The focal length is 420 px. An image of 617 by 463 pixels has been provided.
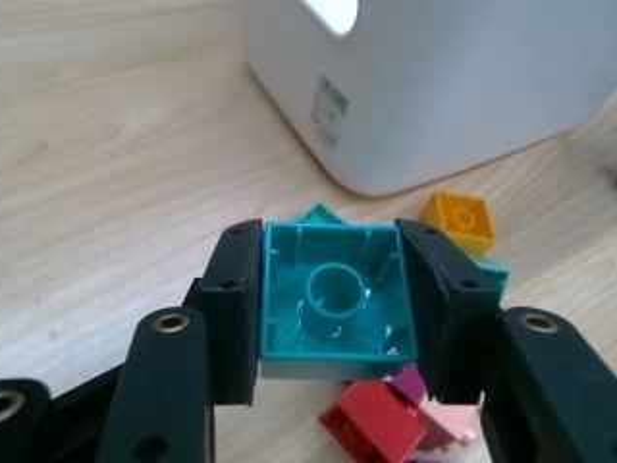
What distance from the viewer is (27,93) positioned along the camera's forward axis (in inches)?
9.86

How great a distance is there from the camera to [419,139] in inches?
8.45

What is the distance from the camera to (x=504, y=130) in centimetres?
26.2

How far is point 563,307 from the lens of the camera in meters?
0.248

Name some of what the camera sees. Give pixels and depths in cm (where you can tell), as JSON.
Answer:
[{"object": "bin wall", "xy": [459, 87], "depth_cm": 19.1}, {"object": "orange brick", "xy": [459, 217], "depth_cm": 24.6}, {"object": "teal brick", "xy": [332, 298]}]

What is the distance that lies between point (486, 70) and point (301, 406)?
16.9cm

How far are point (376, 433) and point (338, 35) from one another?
0.171 meters

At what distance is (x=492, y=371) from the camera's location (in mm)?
74

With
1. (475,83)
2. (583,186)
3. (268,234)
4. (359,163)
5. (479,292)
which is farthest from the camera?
(583,186)

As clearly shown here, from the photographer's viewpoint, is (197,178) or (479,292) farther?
(197,178)

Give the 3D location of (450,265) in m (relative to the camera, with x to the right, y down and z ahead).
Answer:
(0.027, 0.007, 0.082)

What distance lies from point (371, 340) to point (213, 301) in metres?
0.041

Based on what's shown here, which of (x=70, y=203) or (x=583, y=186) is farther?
(x=583, y=186)

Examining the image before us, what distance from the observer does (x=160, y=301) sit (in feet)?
0.642

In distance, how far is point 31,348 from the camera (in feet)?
0.562

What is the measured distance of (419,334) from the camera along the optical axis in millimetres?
87

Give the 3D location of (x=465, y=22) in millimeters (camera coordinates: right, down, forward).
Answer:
(59, -79, 160)

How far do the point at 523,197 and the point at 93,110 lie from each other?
0.952ft
